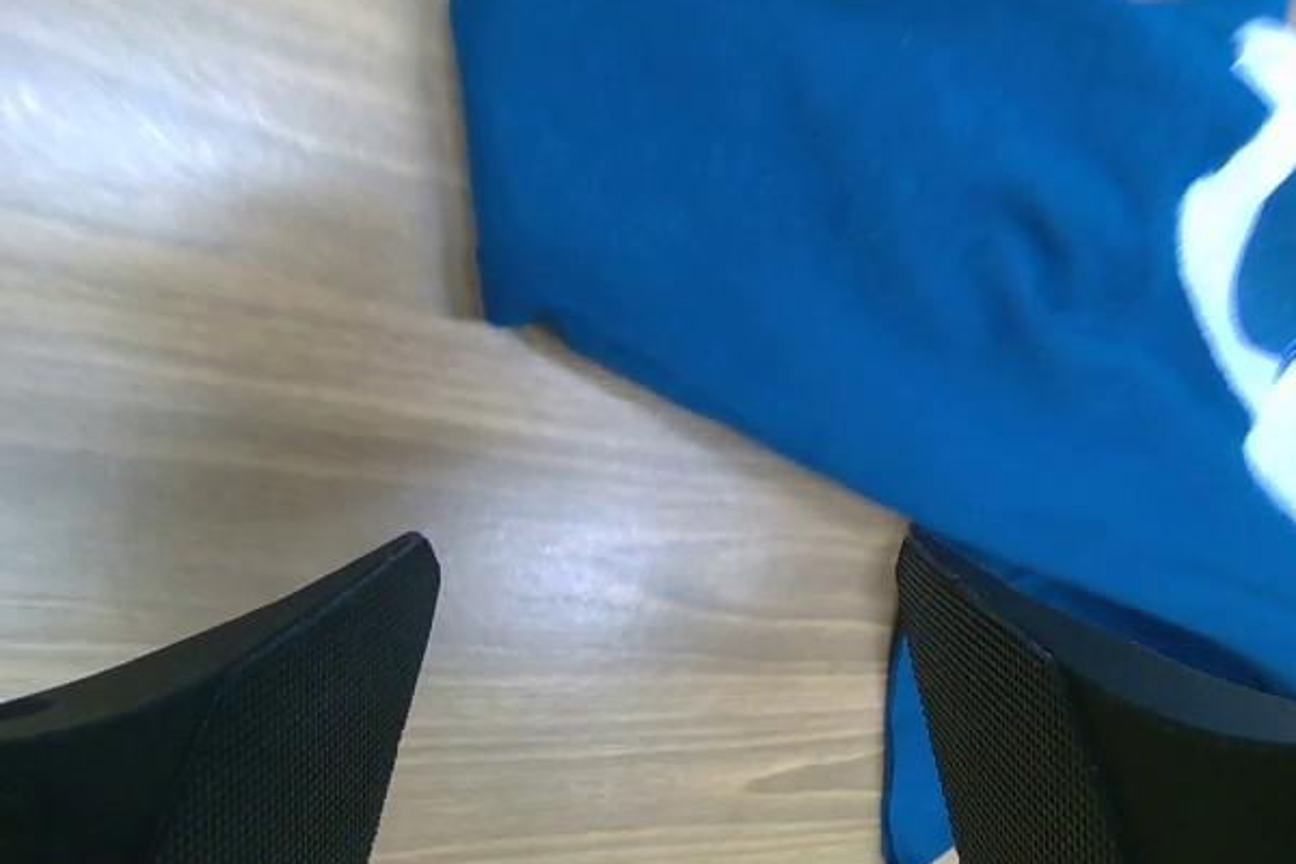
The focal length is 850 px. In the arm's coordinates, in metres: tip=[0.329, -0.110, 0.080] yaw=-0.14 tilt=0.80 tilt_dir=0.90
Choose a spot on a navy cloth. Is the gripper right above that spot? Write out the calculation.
Navy cloth: at (875, 186)
Spot straight below the gripper: (547, 476)
Gap right in the image: about 0.088 m
Gap up in the image: about 0.070 m
Image right, in the arm's axes = (cos(yaw), sin(yaw)) = (cos(-0.14), sin(-0.14)) = (0.990, -0.140)
Image up, in the arm's axes = (-sin(yaw), cos(yaw)) = (0.140, 0.990)
Move = gap right * image right + gap up * image up = 0.088 * (0.990, -0.140) + 0.070 * (0.140, 0.990) = (0.097, 0.057) m
New position = tip + move = (0.329, -0.110) + (0.097, 0.057) = (0.426, -0.053) m
Length of the move = sqrt(0.097^2 + 0.057^2) = 0.113 m
Lined up (within 0.02 m)? 0.113 >= 0.02, so no
